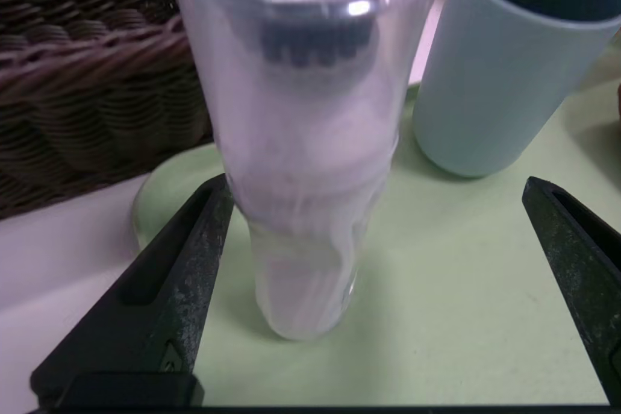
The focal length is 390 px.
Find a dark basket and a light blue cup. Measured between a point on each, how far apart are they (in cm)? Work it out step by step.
Dark basket: pixel (85, 107), depth ≈ 14.2 cm
Light blue cup: pixel (526, 30), depth ≈ 13.7 cm
Offset across the image ≈ 16.3 cm
Depth offset = 14.2 − 13.7 = 0.5 cm
Distance = √(offset across the image² + depth offset²) = √(16.3² + 0.5²) = 16.3 cm
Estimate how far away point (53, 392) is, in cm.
6.0
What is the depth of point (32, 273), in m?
0.179
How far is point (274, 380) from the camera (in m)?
0.161
